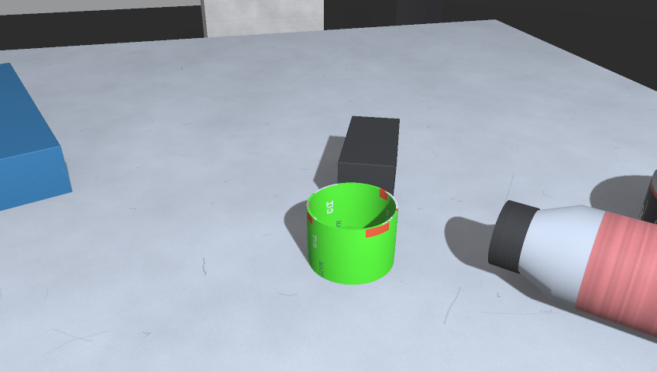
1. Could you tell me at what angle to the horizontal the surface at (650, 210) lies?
90 deg.
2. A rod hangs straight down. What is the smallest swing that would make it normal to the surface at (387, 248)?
89 deg.
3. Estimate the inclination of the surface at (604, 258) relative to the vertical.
39 deg.
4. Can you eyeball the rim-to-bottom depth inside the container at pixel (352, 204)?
1.0 inches.
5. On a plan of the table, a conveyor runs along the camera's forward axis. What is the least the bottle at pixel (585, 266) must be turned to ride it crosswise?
33 deg.
